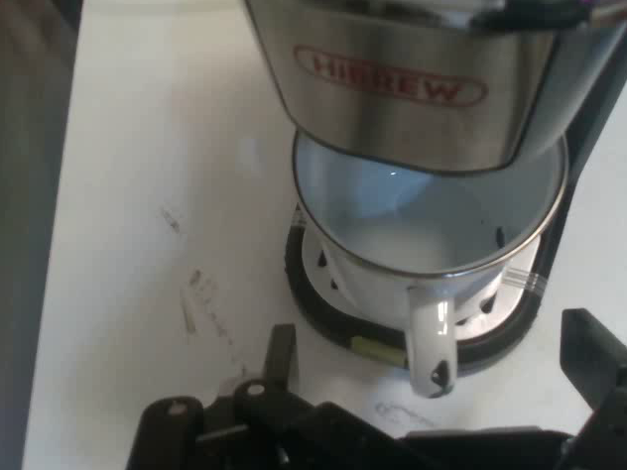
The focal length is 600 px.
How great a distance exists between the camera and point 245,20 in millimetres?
354

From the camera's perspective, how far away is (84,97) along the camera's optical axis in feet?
1.117

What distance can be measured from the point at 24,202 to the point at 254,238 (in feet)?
1.886

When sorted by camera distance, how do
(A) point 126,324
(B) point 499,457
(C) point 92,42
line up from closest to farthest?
(B) point 499,457, (A) point 126,324, (C) point 92,42

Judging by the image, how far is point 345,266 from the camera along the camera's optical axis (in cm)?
20.0

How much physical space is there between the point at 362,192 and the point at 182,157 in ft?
0.369

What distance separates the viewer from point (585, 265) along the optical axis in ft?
0.901

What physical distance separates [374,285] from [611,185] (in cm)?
15.7

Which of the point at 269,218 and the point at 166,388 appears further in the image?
the point at 269,218

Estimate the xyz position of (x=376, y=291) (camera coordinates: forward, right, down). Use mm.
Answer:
(206, 22, 19)

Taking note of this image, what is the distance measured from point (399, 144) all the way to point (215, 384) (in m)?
0.179

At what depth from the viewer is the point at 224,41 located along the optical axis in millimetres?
348

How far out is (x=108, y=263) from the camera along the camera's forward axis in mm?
296

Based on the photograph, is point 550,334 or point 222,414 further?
point 550,334

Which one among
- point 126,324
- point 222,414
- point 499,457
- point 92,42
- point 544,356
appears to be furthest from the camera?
point 92,42

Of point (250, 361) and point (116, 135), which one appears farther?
point (116, 135)

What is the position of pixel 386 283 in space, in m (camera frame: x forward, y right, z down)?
(0.192, 0.023, 0.015)

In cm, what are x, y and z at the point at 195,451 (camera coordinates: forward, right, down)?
(11.3, -2.2, 4.0)

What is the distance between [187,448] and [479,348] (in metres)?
0.164

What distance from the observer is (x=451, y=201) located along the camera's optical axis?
0.263 meters

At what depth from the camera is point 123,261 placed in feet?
0.970

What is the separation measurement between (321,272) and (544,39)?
17.8cm

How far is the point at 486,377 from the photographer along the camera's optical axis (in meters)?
0.258
